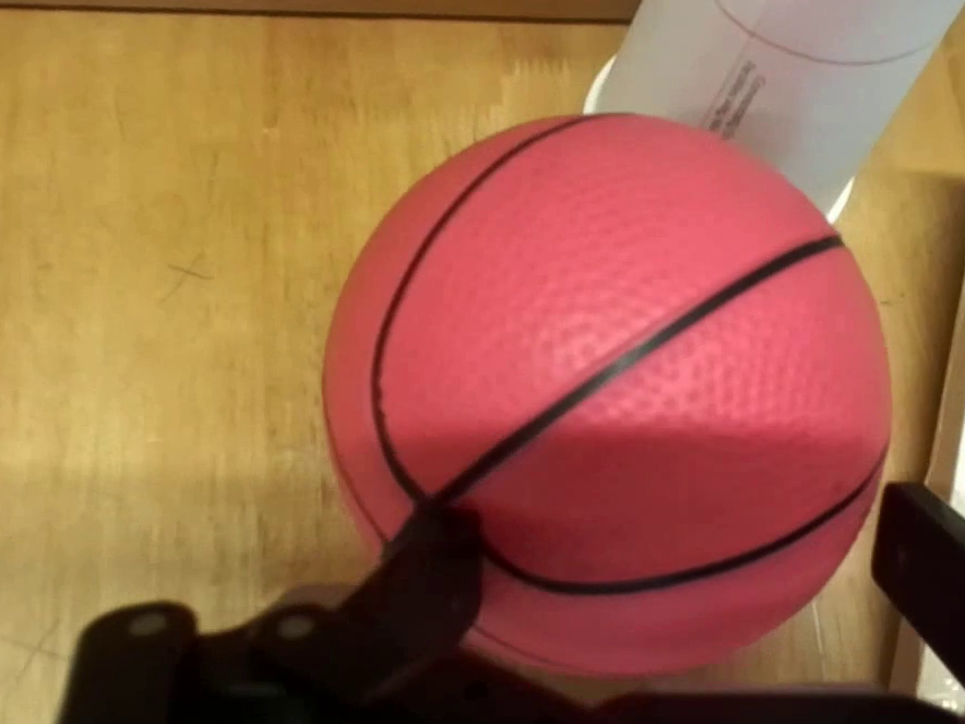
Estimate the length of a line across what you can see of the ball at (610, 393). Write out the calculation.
True size ≈ 8.4 cm
Opposite edges: (482, 520), (808, 200)
Size in the image = sqrt((808 - 482)^2 + (520 - 200)^2) = 457 px
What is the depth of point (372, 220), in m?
0.252
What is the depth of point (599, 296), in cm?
13.2
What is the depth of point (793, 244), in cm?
14.1
